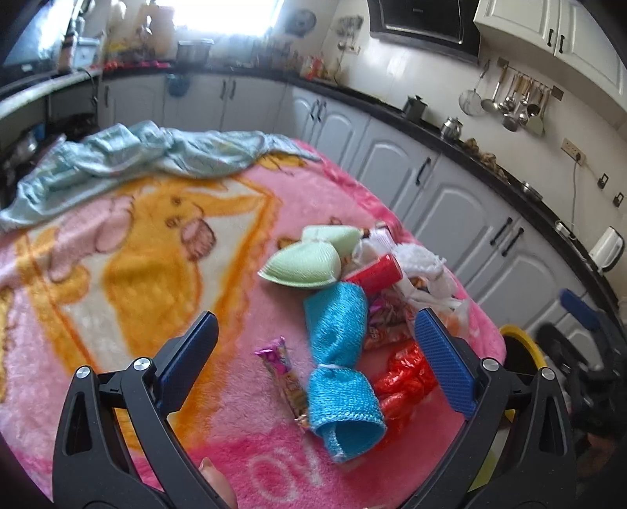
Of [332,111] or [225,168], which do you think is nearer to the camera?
[225,168]

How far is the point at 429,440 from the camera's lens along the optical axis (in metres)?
0.17

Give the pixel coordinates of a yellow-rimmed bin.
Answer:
[525, 349]

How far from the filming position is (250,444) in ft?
0.46

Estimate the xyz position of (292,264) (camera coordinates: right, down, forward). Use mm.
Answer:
(-22, 16, 259)

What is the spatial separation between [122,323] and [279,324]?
16.6 cm

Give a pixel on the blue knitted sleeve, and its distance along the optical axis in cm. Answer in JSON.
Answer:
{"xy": [340, 368], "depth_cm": 17.9}

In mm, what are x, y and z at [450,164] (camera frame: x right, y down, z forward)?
(526, -324, 777)

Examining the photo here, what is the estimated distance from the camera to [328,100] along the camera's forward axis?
3.896ft

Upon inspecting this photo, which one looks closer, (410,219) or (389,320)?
(389,320)

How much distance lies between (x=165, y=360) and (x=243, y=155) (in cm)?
49.3

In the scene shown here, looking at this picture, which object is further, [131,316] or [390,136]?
[390,136]

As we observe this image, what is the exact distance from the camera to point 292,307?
0.853 feet

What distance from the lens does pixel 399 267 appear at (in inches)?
9.70

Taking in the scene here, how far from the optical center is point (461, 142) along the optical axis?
1.04 meters

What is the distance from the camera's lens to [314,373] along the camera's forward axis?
0.595 feet

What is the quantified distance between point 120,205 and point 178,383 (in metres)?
0.35

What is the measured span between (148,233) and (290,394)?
0.855 ft

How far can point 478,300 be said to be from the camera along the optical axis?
30.78 inches
